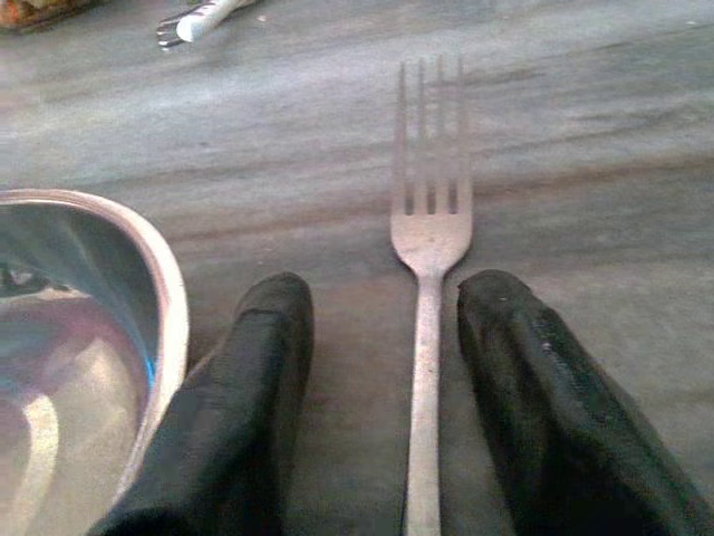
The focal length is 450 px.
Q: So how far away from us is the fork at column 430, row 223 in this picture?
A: That's 125 millimeters.
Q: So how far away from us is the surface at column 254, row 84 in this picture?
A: That's 208 millimeters.
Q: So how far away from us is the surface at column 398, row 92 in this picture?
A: That's 180 millimeters.
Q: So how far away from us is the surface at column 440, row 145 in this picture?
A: That's 150 millimeters.
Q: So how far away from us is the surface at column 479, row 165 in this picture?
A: That's 140 millimeters.
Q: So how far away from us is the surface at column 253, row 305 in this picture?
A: That's 94 millimeters.
